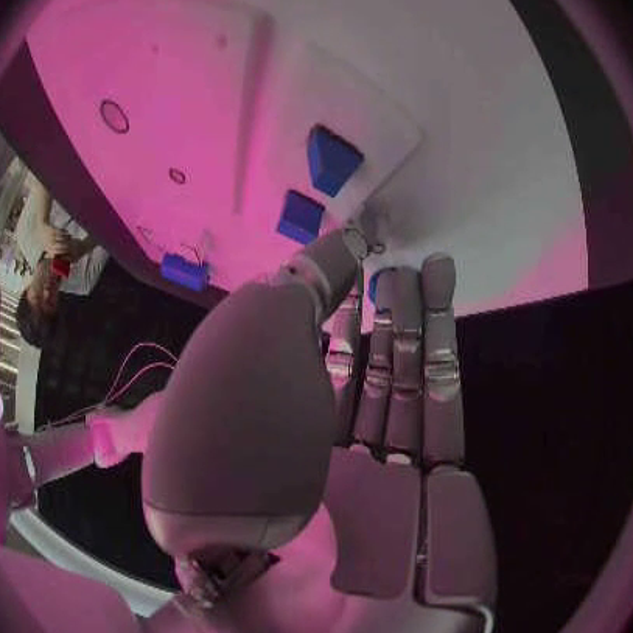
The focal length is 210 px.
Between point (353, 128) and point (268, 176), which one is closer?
point (353, 128)

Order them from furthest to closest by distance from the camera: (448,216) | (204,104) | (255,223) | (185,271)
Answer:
(185,271) → (255,223) → (448,216) → (204,104)

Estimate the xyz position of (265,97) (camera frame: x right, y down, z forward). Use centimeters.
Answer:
(-1.9, -7.0, 6.5)

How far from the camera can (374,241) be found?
0.385ft

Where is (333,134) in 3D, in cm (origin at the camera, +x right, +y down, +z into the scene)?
(0.7, -5.7, 7.1)

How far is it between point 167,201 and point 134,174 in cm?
3.2

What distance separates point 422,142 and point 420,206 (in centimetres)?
3.2

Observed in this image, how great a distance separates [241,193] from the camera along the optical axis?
4.65 inches

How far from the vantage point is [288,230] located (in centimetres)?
10.5

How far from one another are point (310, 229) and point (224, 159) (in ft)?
0.181

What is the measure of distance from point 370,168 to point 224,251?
168 millimetres

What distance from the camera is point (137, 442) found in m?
0.290

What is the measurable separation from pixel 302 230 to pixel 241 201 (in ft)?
0.177

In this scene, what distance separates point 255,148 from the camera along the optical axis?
0.287 ft

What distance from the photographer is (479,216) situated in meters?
0.087

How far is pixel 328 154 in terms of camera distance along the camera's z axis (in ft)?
0.228

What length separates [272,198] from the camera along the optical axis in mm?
115

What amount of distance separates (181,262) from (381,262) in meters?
0.231

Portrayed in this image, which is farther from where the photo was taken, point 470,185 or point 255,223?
point 255,223

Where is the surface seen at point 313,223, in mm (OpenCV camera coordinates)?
(-1, -38, 104)

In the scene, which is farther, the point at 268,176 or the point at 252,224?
the point at 252,224

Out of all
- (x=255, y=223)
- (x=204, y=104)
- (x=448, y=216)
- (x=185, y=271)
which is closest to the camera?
(x=204, y=104)

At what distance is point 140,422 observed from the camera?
0.297 metres
